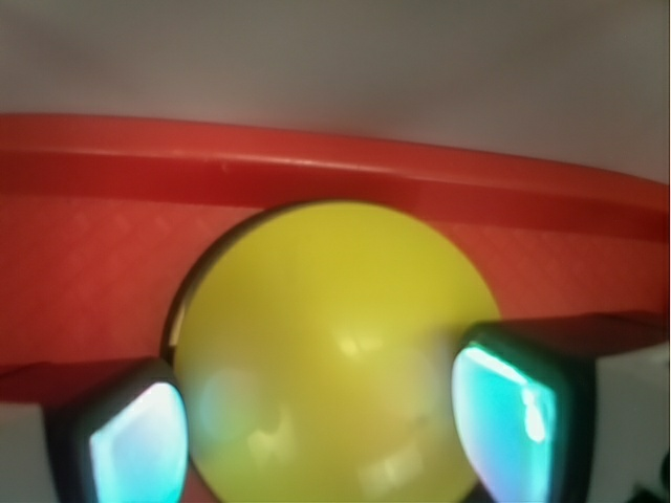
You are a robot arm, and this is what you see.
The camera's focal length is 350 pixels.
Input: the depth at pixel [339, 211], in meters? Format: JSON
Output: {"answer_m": 0.071}
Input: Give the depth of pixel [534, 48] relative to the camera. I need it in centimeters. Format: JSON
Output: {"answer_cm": 6.7}
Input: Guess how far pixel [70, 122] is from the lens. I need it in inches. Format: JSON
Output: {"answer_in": 3.4}
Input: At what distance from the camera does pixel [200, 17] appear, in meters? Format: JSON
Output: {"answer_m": 0.061}
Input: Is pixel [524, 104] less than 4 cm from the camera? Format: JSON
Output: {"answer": false}
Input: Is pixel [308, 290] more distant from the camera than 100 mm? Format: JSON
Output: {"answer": false}
